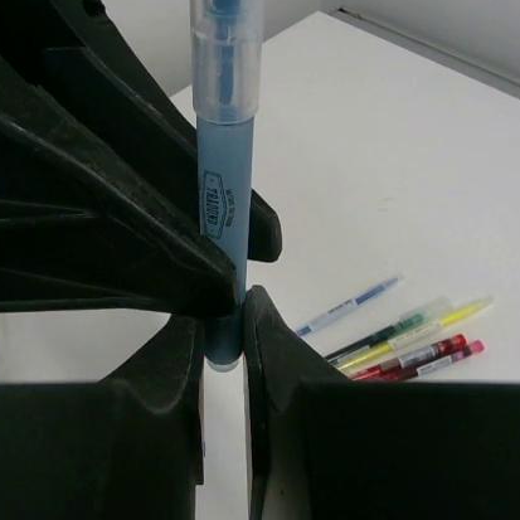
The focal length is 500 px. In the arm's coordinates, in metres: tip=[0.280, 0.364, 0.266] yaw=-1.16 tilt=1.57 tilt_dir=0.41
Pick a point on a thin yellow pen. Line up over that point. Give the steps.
Thin yellow pen: at (426, 330)
Going straight down, the gripper lands at: (303, 507)
Offset right in the picture ≈ 0.116 m
Offset up in the picture ≈ 0.125 m
Picture right, in the arm's axes = (cos(yaw), sin(yaw)) = (cos(-1.16), sin(-1.16)) = (0.399, -0.917)
Picture up, in the arm's axes = (-sin(yaw), cos(yaw)) = (0.917, 0.399)
Move = offset right × picture right + offset up × picture up = 0.116 × (0.399, -0.917) + 0.125 × (0.917, 0.399) = (0.161, -0.056) m
Goal = tip + move = (0.280, 0.364) + (0.161, -0.056) = (0.441, 0.308) m
Distance to move = √(0.161² + (-0.056)²) = 0.170 m
Lined up to begin with (within 0.02 m)? 0.170 ≥ 0.02, so no
